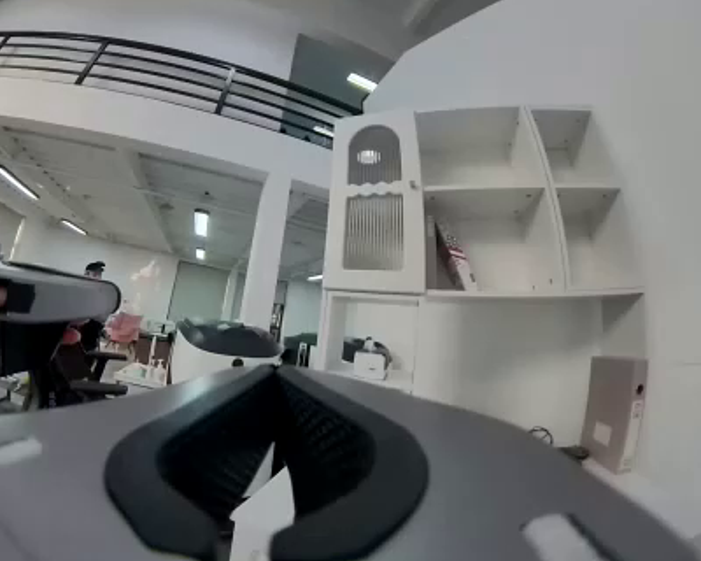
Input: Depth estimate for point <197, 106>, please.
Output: ~1966 mm
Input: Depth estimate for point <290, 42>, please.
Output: ~2632 mm
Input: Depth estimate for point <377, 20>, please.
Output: ~3145 mm
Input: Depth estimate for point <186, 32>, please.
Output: ~1891 mm
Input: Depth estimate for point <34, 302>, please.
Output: ~68 mm
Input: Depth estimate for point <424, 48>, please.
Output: ~1889 mm
